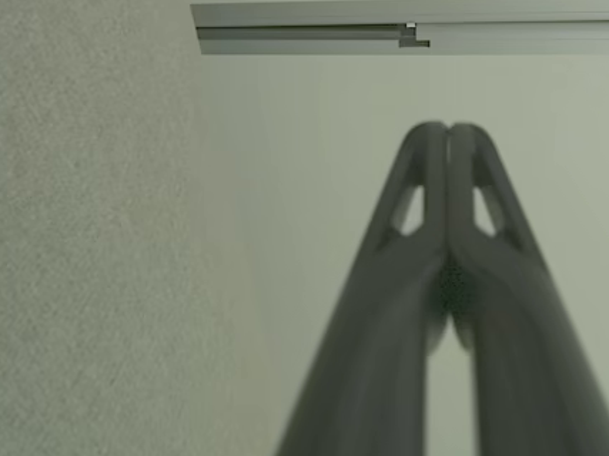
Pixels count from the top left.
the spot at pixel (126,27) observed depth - 35 cm.
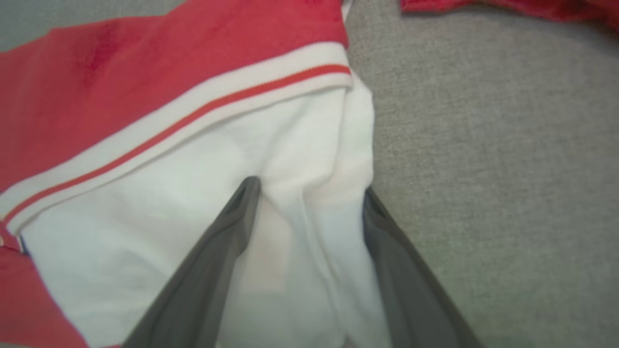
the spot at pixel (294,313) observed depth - 10 cm.
